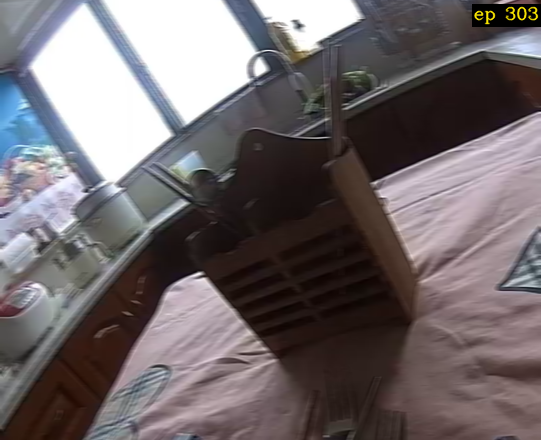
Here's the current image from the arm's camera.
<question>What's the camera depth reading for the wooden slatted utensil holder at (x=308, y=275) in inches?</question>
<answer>The camera sees the wooden slatted utensil holder at (x=308, y=275) at a depth of 12.6 inches.</answer>
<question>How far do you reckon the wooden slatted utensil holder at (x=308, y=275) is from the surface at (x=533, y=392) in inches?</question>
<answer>The distance of the wooden slatted utensil holder at (x=308, y=275) from the surface at (x=533, y=392) is about 7.3 inches.</answer>
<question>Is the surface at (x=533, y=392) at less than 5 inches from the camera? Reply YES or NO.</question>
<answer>NO</answer>
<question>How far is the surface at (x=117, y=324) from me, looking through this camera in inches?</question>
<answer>The surface at (x=117, y=324) has a depth from the camera of 53.5 inches.</answer>
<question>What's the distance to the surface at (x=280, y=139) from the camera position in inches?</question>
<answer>Along the camera's viewing axis, the surface at (x=280, y=139) is 13.7 inches out.</answer>
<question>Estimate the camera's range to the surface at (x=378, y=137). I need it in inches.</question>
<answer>Looking through the camera, the surface at (x=378, y=137) is about 53.0 inches away.</answer>
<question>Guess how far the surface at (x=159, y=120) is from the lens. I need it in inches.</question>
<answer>Measured from the camera, the surface at (x=159, y=120) is 91.5 inches away.</answer>
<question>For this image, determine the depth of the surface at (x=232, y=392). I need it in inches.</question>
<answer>The distance between the lens and the surface at (x=232, y=392) is 14.4 inches.</answer>
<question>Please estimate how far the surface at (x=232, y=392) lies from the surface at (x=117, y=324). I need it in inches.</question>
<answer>Going straight from the surface at (x=232, y=392) to the surface at (x=117, y=324) covers 44.3 inches.</answer>
